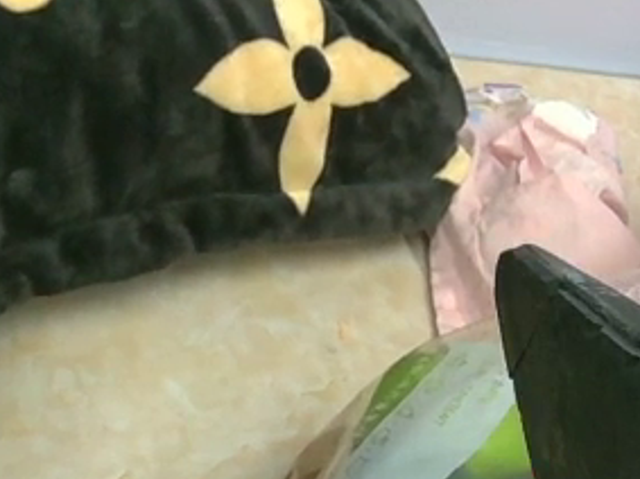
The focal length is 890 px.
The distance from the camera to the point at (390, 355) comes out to 0.602 m.
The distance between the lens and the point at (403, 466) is 0.345 m.
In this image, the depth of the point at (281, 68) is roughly 0.526 m.
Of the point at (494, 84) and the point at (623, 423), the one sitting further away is the point at (494, 84).
